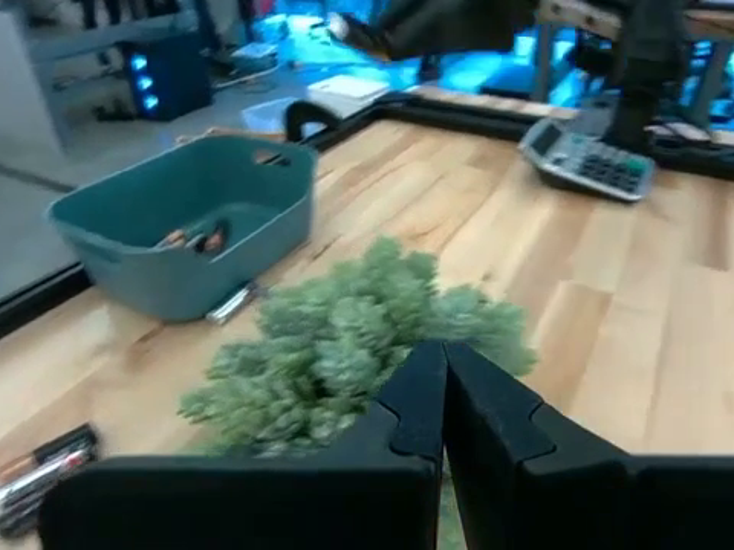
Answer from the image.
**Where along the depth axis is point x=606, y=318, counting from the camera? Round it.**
Approximately 15 inches.

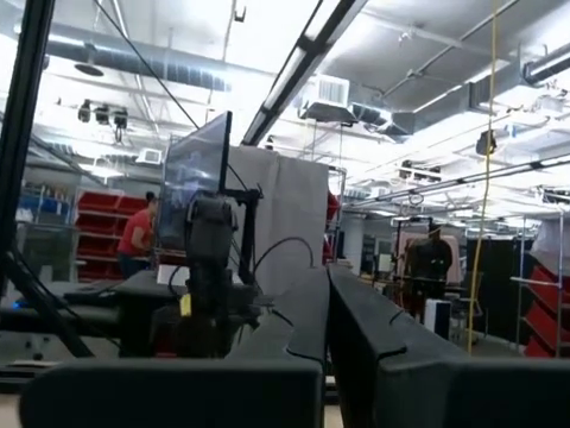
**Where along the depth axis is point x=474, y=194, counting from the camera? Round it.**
Approximately 215 inches.

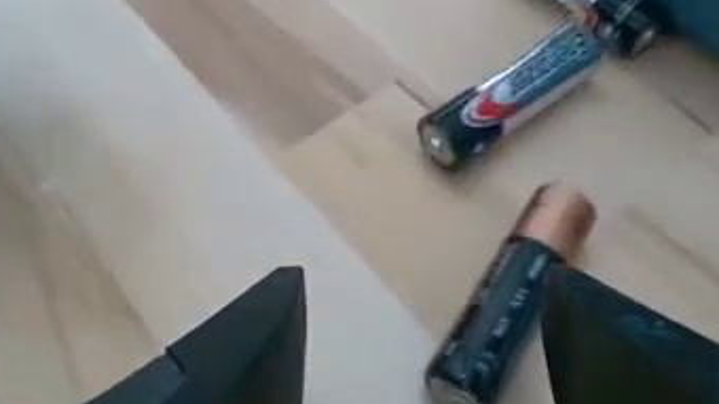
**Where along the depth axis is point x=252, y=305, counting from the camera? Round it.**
Approximately 3 inches.

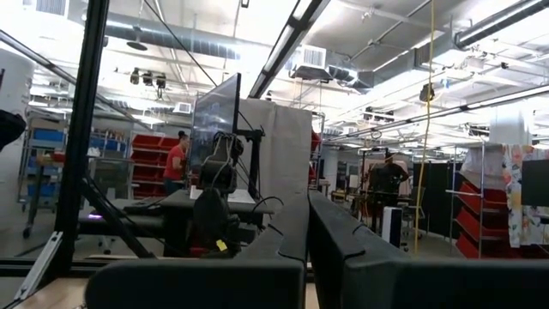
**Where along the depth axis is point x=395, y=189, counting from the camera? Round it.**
Approximately 181 inches.

